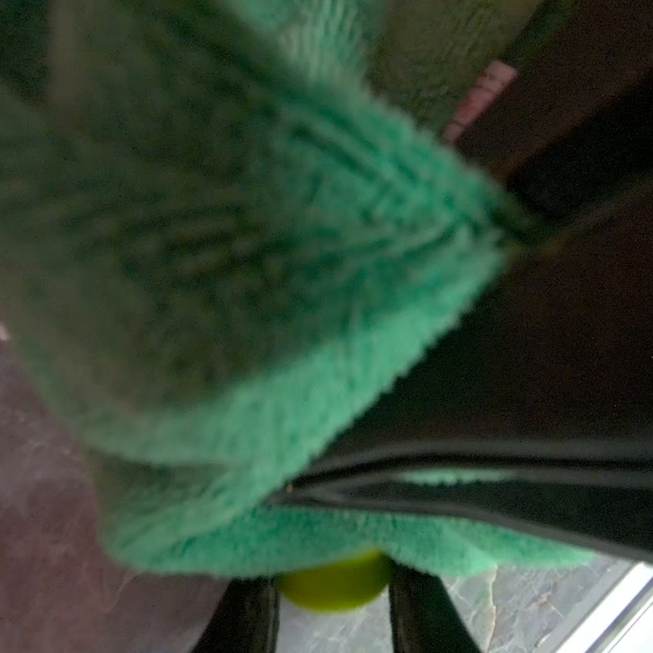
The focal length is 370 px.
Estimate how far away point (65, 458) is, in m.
0.084
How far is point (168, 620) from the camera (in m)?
0.093
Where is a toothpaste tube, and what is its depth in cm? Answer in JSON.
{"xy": [333, 579], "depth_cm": 7.3}
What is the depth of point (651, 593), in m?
0.138
